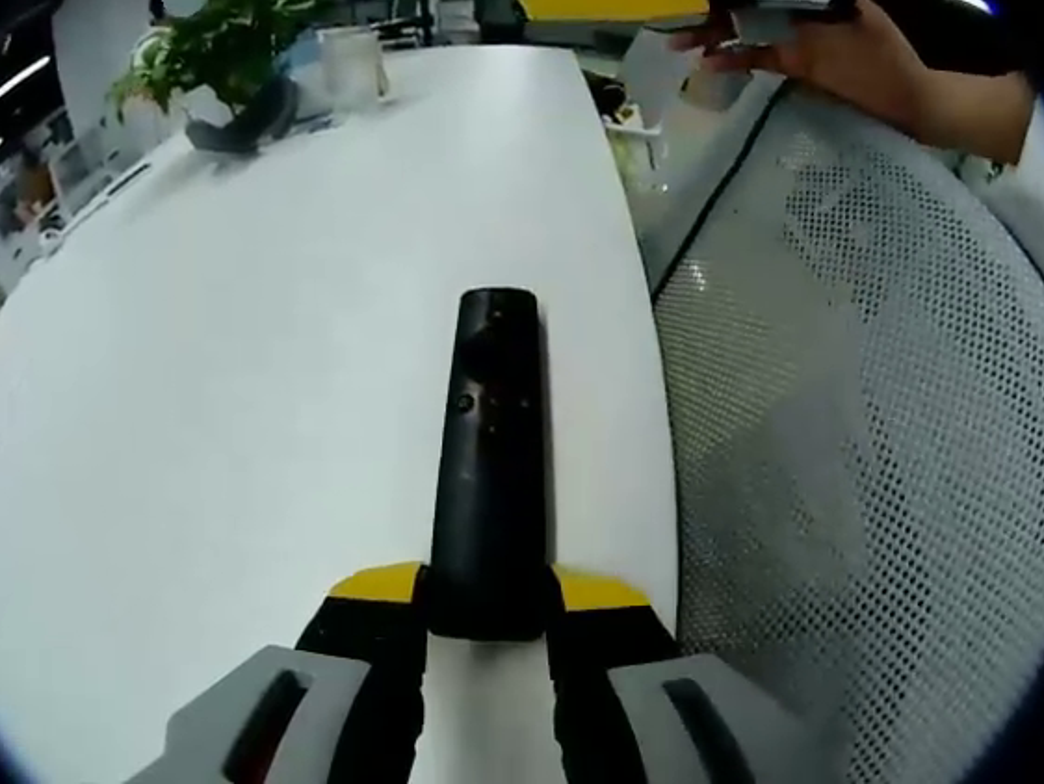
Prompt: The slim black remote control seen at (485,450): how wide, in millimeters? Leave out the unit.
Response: 37

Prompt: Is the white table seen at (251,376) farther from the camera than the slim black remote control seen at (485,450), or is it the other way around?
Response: white table

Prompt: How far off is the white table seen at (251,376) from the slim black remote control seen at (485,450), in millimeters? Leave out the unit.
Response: 134

